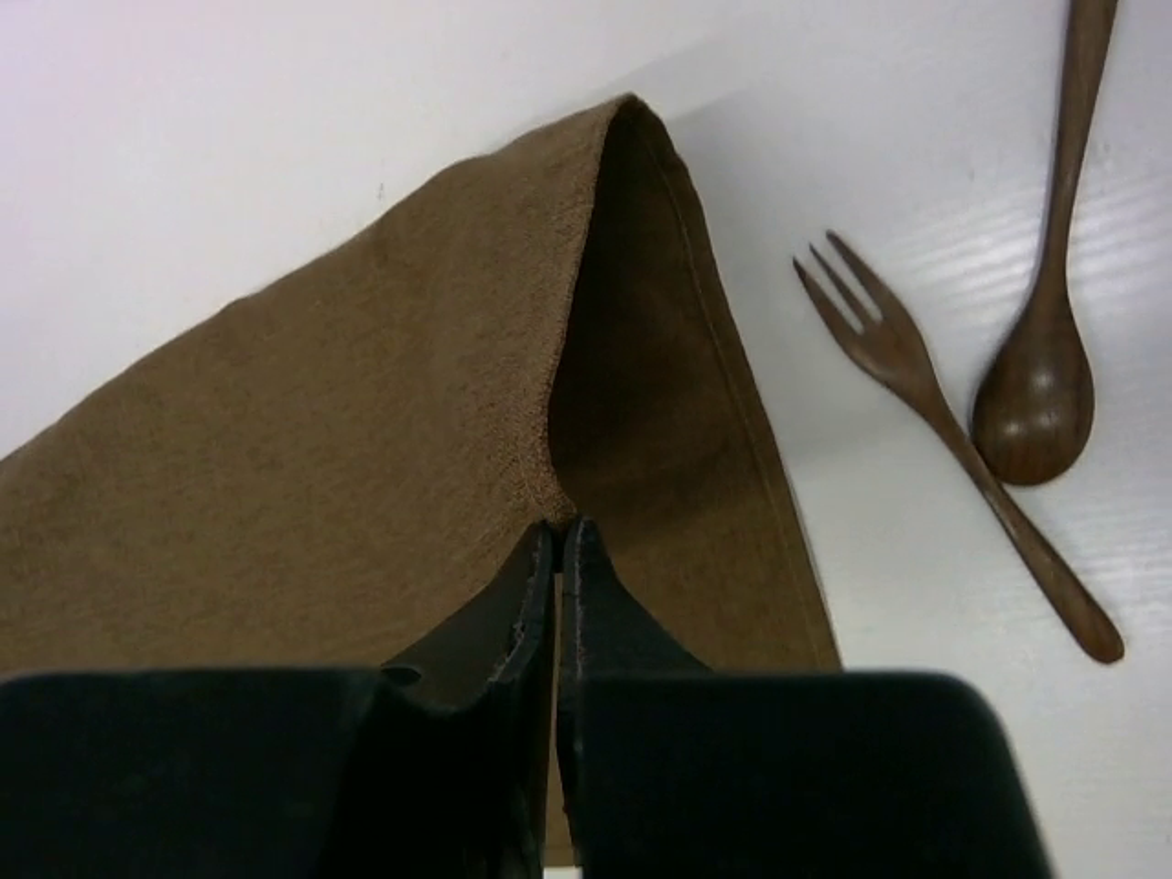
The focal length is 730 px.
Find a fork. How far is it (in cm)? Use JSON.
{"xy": [956, 438], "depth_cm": 23.6}
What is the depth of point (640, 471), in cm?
26.1
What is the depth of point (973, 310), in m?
0.231
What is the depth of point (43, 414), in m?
0.435
